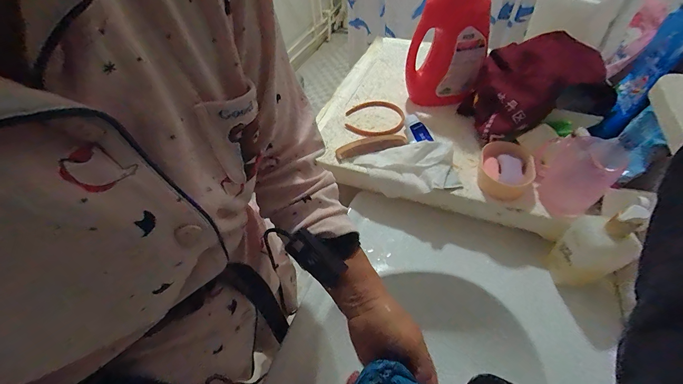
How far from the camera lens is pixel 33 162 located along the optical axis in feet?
0.46

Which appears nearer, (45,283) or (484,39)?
(45,283)

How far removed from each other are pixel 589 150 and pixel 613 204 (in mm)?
94

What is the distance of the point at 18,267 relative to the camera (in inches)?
6.05

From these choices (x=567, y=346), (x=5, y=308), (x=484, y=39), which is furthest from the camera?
(x=484, y=39)

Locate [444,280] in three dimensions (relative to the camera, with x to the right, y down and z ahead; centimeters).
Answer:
(18.6, 16.1, 54.2)

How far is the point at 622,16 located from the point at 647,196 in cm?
47.4

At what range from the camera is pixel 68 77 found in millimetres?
146

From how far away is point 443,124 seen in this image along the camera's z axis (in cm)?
67.8

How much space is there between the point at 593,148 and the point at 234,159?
0.56 metres

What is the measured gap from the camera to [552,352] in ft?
1.45

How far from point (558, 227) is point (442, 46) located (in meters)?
0.43

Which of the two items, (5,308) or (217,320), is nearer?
(5,308)

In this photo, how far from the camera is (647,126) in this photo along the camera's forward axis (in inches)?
17.69

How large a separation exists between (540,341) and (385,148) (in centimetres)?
41.6

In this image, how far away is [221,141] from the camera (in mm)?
238

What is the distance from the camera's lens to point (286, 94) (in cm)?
32.3

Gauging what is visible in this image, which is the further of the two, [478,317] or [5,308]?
[478,317]

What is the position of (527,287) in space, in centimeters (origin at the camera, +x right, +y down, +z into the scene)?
(31.3, 16.1, 50.4)

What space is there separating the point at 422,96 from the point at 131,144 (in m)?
0.67

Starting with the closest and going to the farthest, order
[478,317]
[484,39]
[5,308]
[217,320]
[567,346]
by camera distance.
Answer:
[5,308]
[217,320]
[567,346]
[478,317]
[484,39]

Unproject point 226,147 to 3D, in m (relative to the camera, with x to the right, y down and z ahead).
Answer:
(-0.094, -0.036, 0.244)

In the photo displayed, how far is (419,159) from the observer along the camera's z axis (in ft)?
1.88
